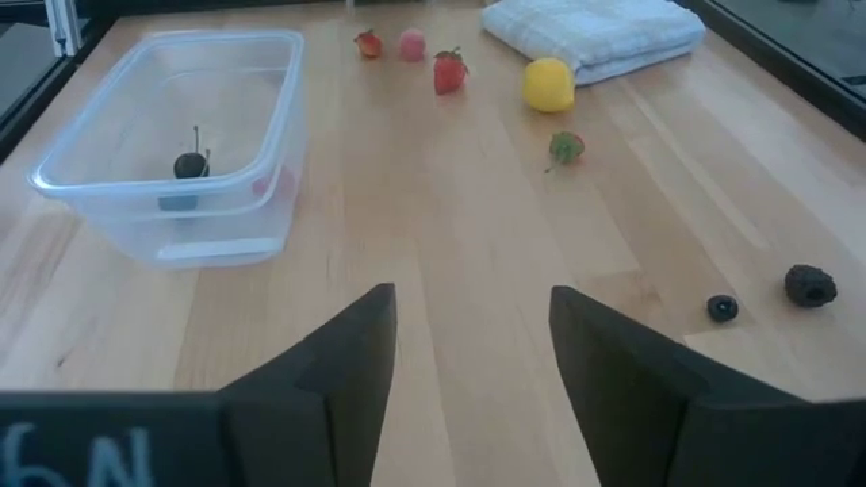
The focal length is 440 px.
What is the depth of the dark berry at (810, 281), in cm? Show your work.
Real span ≈ 2.3 cm
Edge pixels: (810, 265), (810, 307)
Span in pixels = 307 - 265 = 42 px
Distance = focal length * real span / span in pixels = 440 * 2.3 / 42 = 24.1 cm
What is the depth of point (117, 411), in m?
0.04
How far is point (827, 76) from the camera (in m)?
0.38
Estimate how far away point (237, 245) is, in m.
0.27
